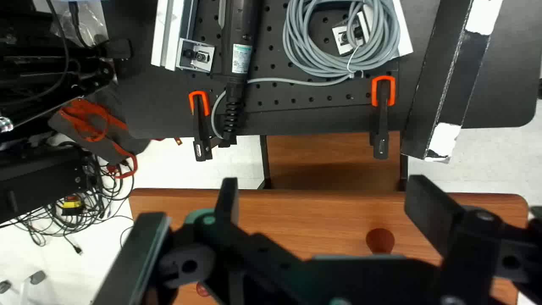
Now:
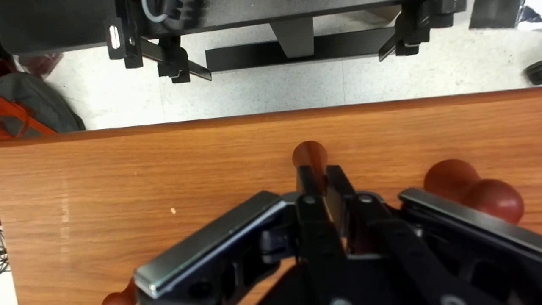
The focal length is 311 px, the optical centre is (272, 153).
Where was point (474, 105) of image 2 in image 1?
[393, 203]
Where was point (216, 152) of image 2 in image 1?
[254, 211]
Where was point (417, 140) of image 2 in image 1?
[362, 216]
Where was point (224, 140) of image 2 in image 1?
[258, 205]
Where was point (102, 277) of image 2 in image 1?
hidden
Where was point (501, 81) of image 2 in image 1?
hidden
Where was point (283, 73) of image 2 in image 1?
hidden
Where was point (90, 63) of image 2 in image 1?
hidden
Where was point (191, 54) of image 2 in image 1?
hidden
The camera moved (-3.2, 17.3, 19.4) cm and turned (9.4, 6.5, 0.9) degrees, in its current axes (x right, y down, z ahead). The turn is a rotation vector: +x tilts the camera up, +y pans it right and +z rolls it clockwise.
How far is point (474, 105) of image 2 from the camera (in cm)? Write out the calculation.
Same point in image 1: (393, 203)
Lens distortion: small
With the camera's turn undone = (393, 203) rotated by (-9.4, -6.5, -0.9) degrees = (359, 253)
Parallax in y = 253 - 105 = 148 px
Pixels from centre = 253 - 153 = 100 px
Depth = (focal length · move down - pixels from centre · move ahead) / parallax = (311 · 17.3 - 100 · 19.4) / 148 = (5380.3 - 1940) / 148 = 3440.3 / 148 = 23.2 cm
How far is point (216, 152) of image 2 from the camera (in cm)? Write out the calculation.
Same point in image 1: (254, 211)
Lens distortion: small
With the camera's turn undone = (254, 211) rotated by (-9.4, -6.5, -0.9) degrees = (218, 268)
Parallax in y = 268 - 152 = 116 px
Pixels from centre = 268 - 153 = 115 px
Depth = (focal length · move down - pixels from centre · move ahead) / parallax = (311 · 17.3 - 115 · 19.4) / 116 = (5380.3 - 2231) / 116 = 3149.3 / 116 = 27.1 cm
